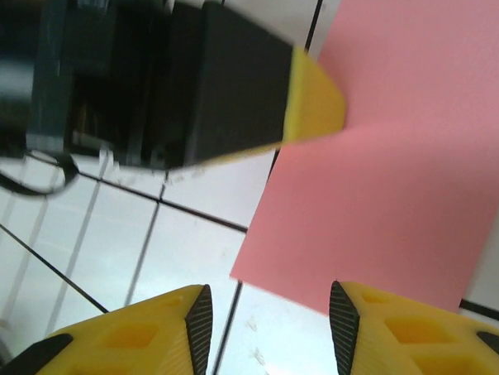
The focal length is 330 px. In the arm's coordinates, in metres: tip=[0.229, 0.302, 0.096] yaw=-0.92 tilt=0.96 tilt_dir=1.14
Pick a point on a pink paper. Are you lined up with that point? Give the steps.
Pink paper: pixel (386, 204)
Spot straight below the gripper: (368, 297)
Offset right in the picture ≈ 0.016 m
Offset up in the picture ≈ 0.043 m
Picture right, in the arm's axes = (cos(yaw), sin(yaw)) = (cos(-0.92), sin(-0.92)) = (0.606, -0.796)
Picture up, in the arm's axes = (-sin(yaw), cos(yaw)) = (0.796, 0.606)
Move = offset right × picture right + offset up × picture up = 0.016 × (0.606, -0.796) + 0.043 × (0.796, 0.606) = (0.044, 0.013) m
Goal = tip + move = (0.229, 0.302) + (0.044, 0.013) = (0.273, 0.315) m
Length of the move = √(0.044² + 0.013²) = 0.046 m
Lined up (within 0.02 m)? 0.046 ≥ 0.02, so no
